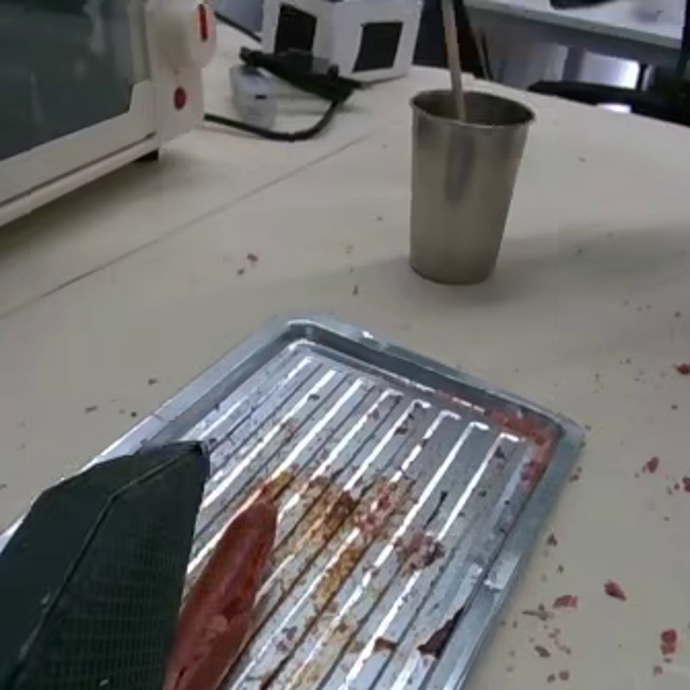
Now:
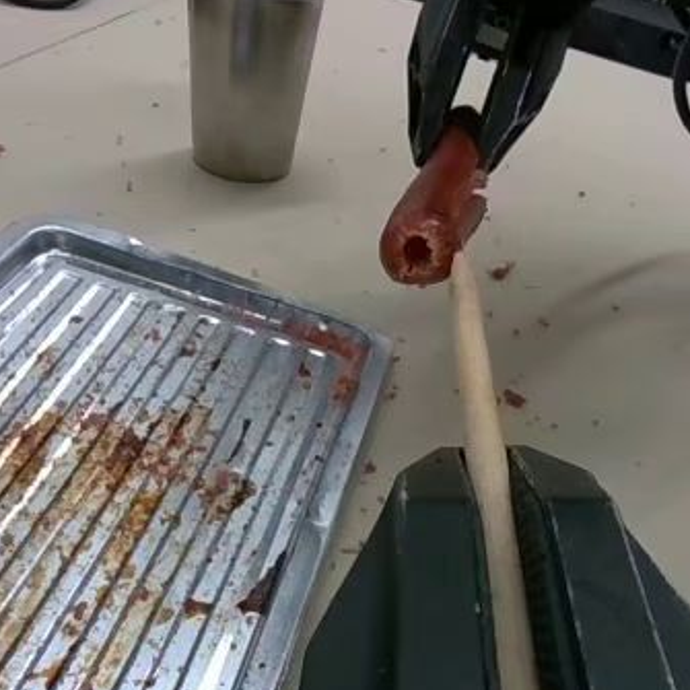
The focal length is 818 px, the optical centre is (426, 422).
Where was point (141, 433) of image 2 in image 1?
[355, 495]
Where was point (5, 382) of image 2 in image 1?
[254, 444]
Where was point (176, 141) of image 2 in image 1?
[395, 249]
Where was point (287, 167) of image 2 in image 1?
[490, 272]
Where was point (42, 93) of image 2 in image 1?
[290, 212]
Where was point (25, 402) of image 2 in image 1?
[268, 462]
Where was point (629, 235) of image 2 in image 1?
out of view
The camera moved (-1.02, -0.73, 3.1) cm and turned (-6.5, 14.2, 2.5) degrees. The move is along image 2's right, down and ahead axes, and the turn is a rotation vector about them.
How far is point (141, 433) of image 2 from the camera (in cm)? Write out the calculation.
Match in image 1: (355, 495)
Lens distortion: small
Without the rotation = (355, 495) rotated by (6.5, -14.2, -2.5) degrees = (144, 411)
Disparity in y = 411 − 433 = -22 px
Pixels from centre = 411 − 422 = -11 px
Depth = (focal length × move down − pixels from centre × move ahead) ÷ disparity = (818 × (-0.73) − (-11) × 3.1) ÷ (-22) = (-597.14 − (-34.1)) ÷ (-22) = -563.04 ÷ (-22) = 25.6 cm
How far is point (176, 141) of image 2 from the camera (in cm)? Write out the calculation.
Match in image 1: (395, 249)
Lens distortion: small
Without the rotation = (395, 249) rotated by (6.5, -14.2, -2.5) degrees = (171, 145)
Disparity in x = 171 − 176 = -5 px, too small to triangulate
Depth by eye ≈ 41.4 cm
